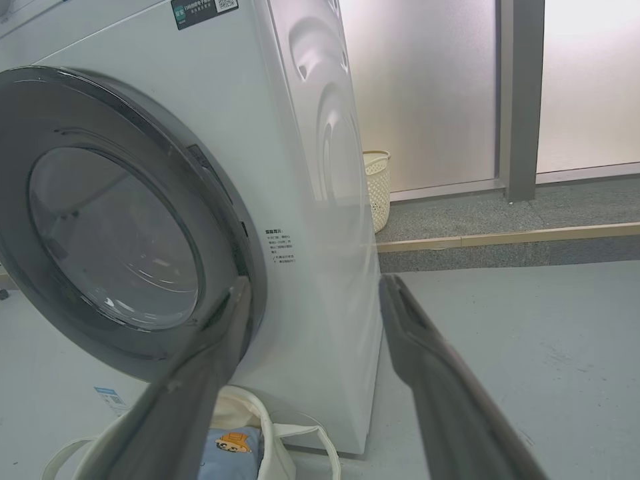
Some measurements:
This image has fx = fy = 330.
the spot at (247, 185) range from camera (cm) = 38
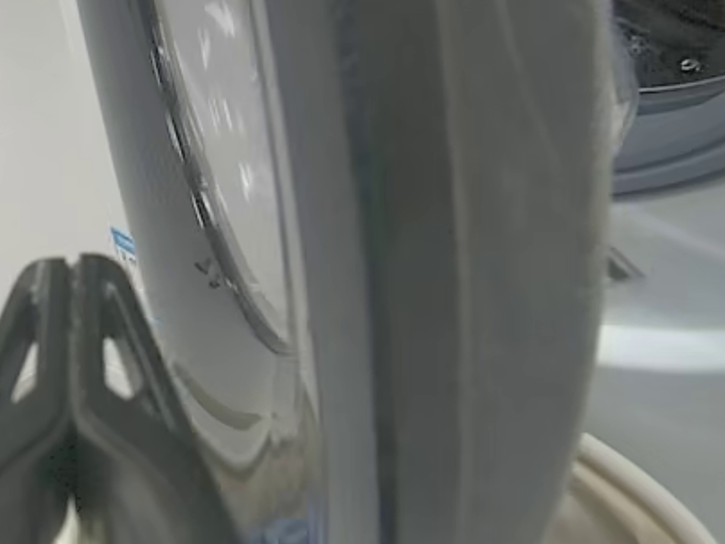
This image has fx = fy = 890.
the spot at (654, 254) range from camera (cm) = 46
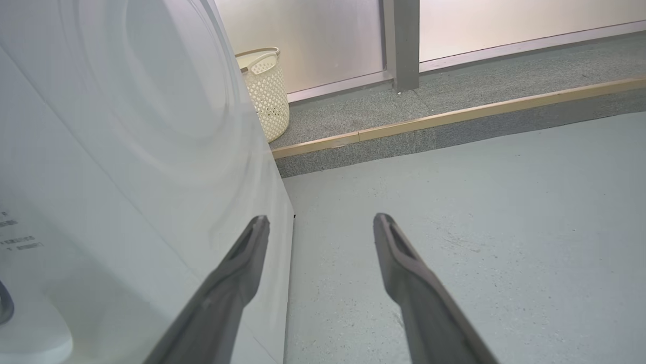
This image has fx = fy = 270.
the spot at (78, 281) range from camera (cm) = 18
